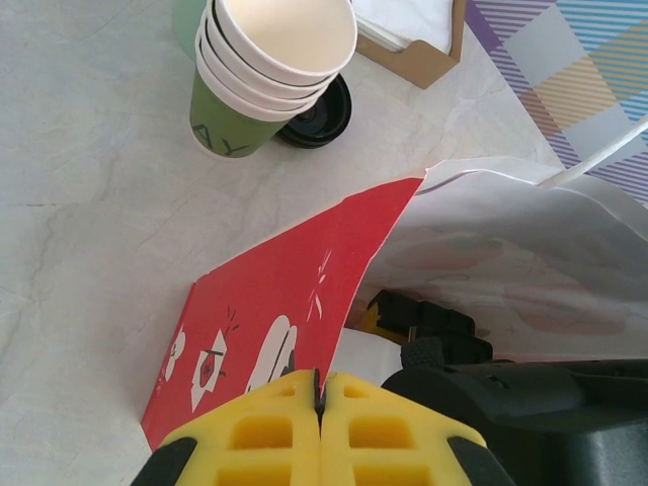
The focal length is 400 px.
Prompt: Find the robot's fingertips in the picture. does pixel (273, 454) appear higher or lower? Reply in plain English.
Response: In the picture, pixel (273, 454) appears lower than the robot's fingertips.

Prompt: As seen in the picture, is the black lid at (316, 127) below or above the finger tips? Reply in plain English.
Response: In the picture, the black lid at (316, 127) is above the finger tips.

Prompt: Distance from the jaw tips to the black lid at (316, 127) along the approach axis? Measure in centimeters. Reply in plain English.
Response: The fingertips would come level with the black lid at (316, 127) after a forward move of 33.2 cm.

